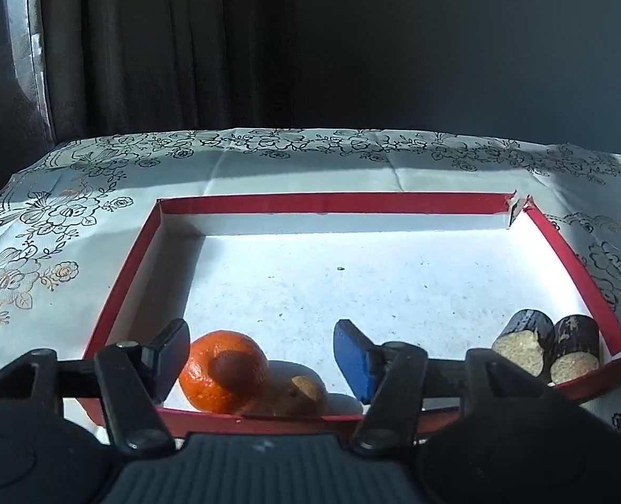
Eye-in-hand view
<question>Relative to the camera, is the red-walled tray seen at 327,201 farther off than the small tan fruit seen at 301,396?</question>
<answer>Yes</answer>
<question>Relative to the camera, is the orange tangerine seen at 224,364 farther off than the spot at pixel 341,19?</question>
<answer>No</answer>
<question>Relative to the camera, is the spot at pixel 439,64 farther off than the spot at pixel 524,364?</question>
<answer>Yes</answer>
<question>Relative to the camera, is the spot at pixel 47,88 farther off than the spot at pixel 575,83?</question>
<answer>No</answer>
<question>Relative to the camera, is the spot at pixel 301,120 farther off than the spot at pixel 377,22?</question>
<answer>Yes</answer>
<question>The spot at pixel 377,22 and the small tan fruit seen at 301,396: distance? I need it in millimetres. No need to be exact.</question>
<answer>1189 mm</answer>
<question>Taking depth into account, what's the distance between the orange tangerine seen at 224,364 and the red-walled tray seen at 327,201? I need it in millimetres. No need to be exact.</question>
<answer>177 mm</answer>
